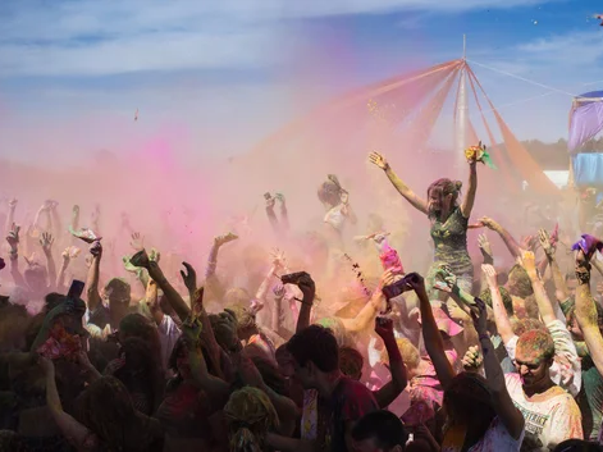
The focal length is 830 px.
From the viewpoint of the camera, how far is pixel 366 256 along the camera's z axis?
987 cm

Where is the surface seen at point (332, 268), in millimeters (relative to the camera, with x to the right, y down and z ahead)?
(367, 505, 9972)

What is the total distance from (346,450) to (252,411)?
0.44 metres

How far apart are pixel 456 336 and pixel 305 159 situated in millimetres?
10384

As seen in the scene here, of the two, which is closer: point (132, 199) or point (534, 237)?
point (534, 237)

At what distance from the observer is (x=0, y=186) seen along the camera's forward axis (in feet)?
52.1

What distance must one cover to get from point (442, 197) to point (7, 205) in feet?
35.2

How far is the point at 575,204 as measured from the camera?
1749cm

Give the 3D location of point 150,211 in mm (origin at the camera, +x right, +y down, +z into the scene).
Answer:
(-2626, -245, 14486)

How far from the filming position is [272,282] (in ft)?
24.3

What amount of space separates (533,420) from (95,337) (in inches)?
116

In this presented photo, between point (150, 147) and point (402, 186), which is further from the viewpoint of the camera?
point (150, 147)

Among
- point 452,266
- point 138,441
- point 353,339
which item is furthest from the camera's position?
point 452,266

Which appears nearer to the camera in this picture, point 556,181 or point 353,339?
point 353,339

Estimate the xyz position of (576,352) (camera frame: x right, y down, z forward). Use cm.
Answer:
(141, 65, 428)

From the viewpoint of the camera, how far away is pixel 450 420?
3.33 m

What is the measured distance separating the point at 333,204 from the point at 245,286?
85.3 inches

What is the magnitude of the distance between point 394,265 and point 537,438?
89.5 inches

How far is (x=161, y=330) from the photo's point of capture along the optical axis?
510 centimetres

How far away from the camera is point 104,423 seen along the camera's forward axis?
335 centimetres

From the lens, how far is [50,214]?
12.3 m

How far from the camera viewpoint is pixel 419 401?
13.6 ft

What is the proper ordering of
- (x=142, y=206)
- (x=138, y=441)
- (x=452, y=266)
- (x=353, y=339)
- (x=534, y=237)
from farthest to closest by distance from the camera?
(x=142, y=206) > (x=534, y=237) > (x=452, y=266) > (x=353, y=339) > (x=138, y=441)
